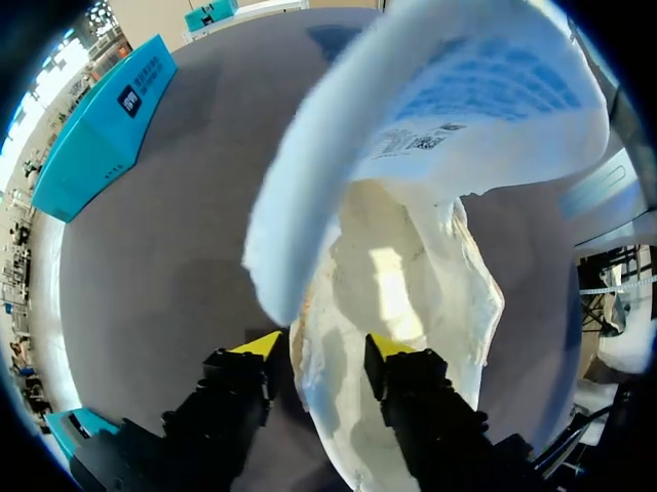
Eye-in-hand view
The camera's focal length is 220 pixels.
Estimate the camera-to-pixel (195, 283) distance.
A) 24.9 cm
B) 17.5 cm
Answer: B
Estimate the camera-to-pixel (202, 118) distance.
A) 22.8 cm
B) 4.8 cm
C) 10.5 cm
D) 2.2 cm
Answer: A
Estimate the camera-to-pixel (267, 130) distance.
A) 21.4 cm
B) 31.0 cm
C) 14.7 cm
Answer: A
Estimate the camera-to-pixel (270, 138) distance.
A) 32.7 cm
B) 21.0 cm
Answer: B
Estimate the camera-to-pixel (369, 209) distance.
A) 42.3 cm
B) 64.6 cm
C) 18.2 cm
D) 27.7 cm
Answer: C
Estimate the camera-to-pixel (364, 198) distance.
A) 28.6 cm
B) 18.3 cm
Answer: B
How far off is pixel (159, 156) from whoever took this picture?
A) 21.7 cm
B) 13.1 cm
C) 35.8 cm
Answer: A
